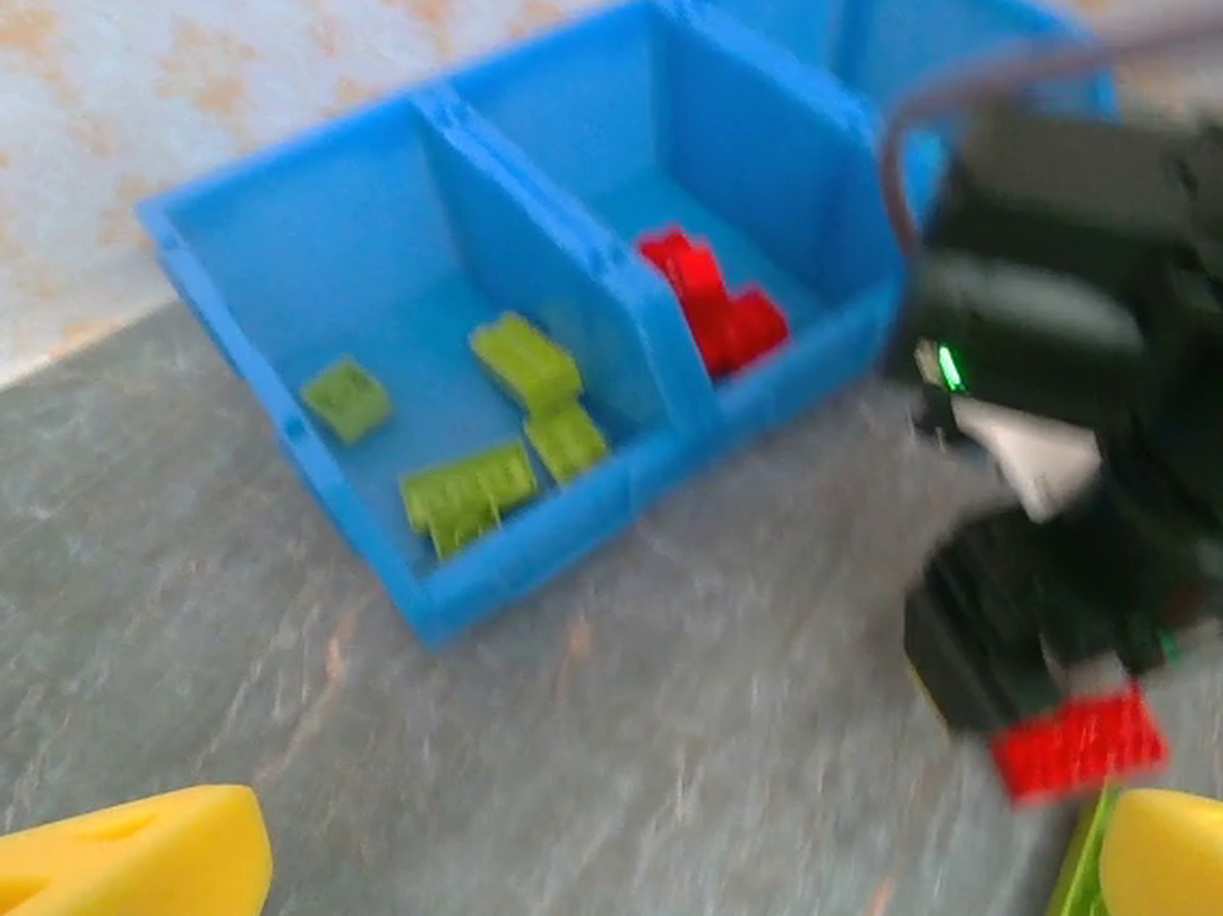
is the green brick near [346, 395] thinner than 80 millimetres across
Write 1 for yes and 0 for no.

1

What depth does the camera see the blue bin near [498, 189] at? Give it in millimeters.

396 millimetres

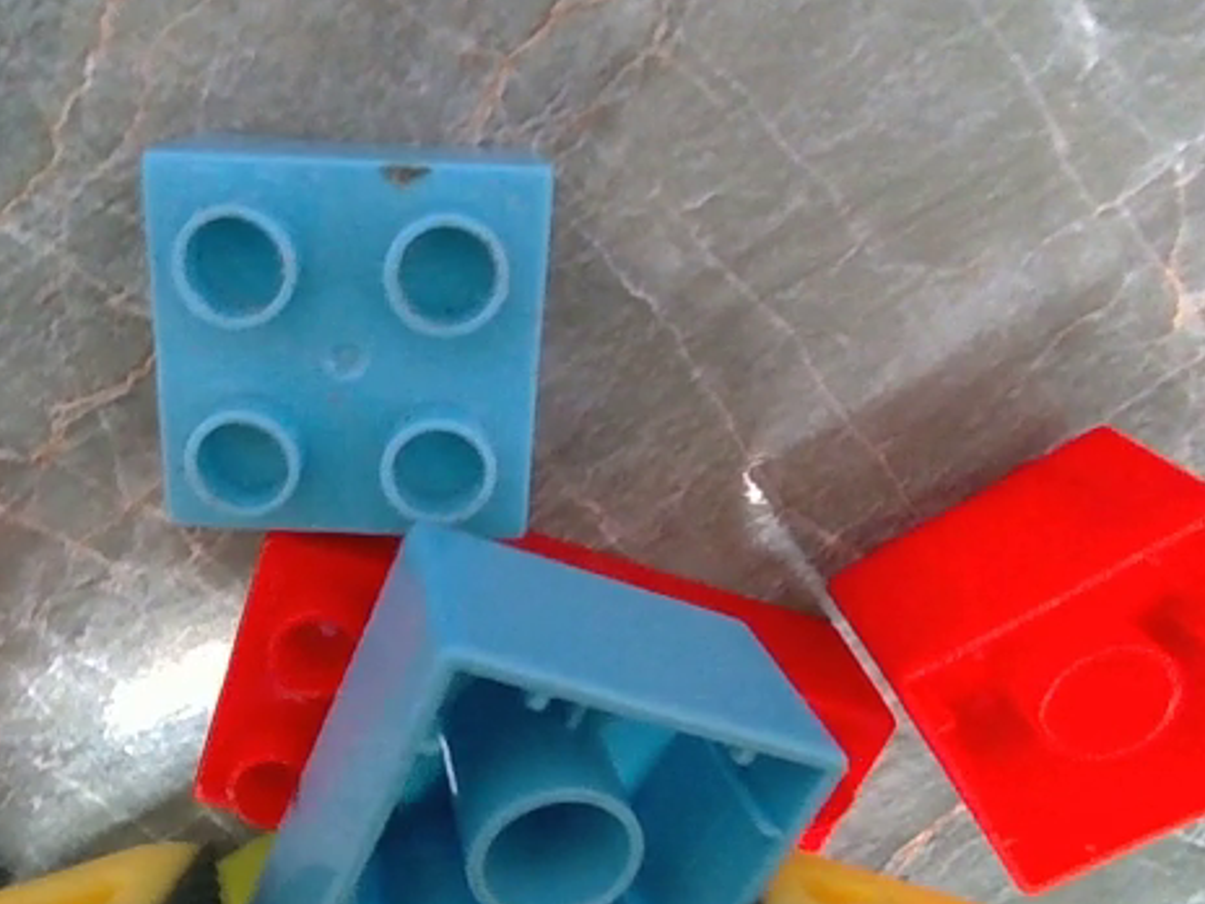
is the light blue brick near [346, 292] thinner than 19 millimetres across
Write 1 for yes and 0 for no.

0

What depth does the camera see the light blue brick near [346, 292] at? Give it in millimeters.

81 millimetres

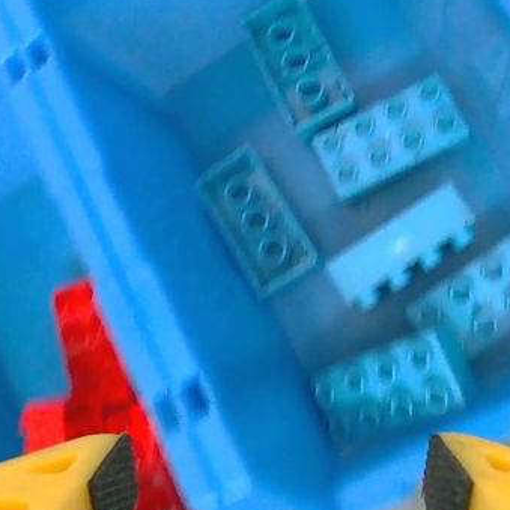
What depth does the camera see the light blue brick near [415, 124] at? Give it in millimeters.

262 millimetres

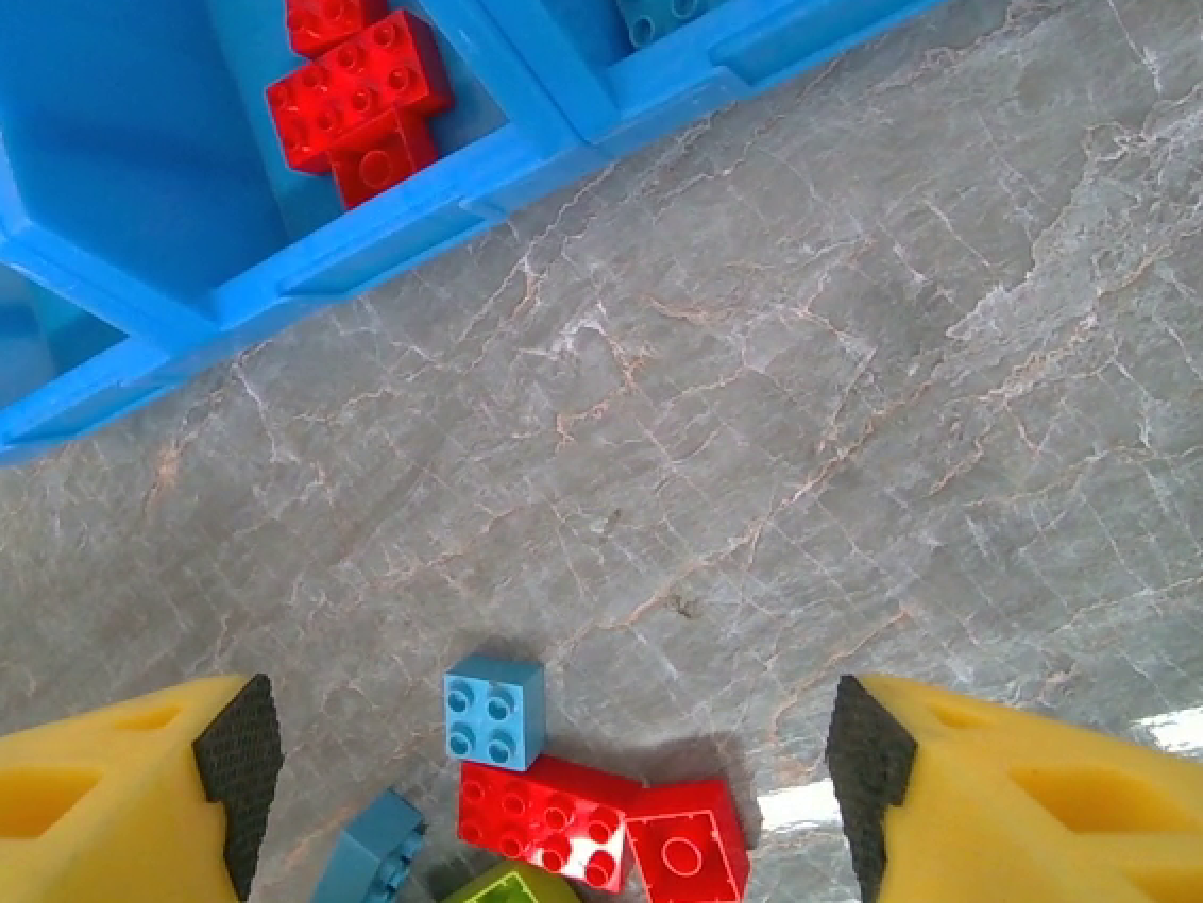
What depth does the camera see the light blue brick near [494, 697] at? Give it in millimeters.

290 millimetres

